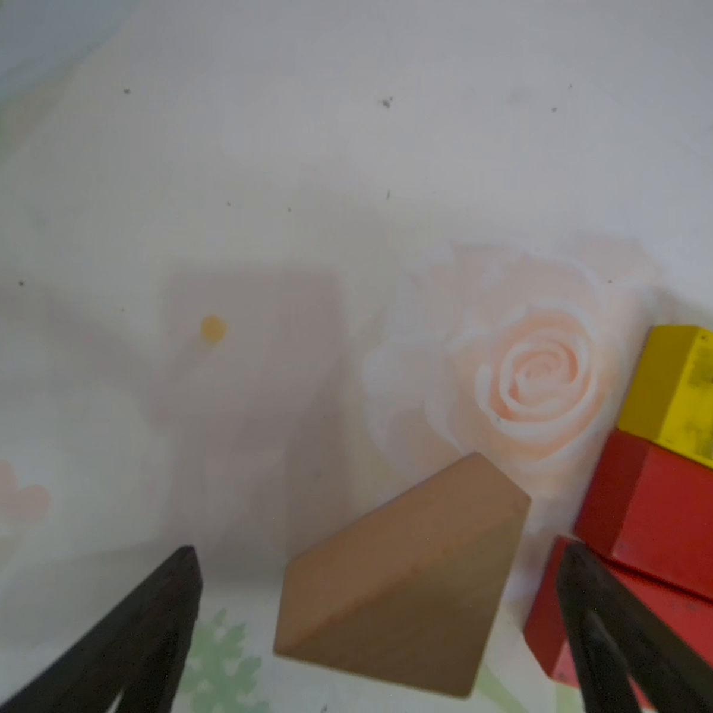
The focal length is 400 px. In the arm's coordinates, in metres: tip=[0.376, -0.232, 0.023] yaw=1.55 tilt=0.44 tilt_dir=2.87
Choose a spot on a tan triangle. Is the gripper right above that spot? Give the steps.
Tan triangle: at (390, 595)
Spot straight below the gripper: (384, 571)
Offset right in the image ≈ 0.000 m
Offset up in the image ≈ 0.003 m
Image right, in the arm's axes = (cos(yaw), sin(yaw)) = (cos(1.55), sin(1.55)) = (0.021, 1.000)
Image up, in the arm's axes = (-sin(yaw), cos(yaw)) = (-1.000, 0.021)
Move = offset right × image right + offset up × image up = 0.000 × (0.021, 1.000) + 0.003 × (-1.000, 0.021) = (-0.003, 0.000) m
Goal = tip + move = (0.376, -0.232) + (-0.003, 0.000) = (0.373, -0.232) m
Distance to move = √((-0.003)² + 0.000²) = 0.003 m
Lined up (within 0.02 m)? 0.003 < 0.02, so yes
